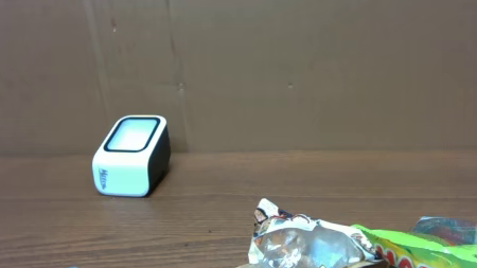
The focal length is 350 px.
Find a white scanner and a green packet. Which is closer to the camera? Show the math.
White scanner: at (130, 155), depth ≈ 50.1 cm
Green packet: at (456, 256), depth ≈ 26.6 cm
Depths: 26.6 < 50.1
Answer: green packet
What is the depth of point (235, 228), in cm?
42.9
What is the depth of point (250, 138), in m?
0.641
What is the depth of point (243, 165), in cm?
59.1
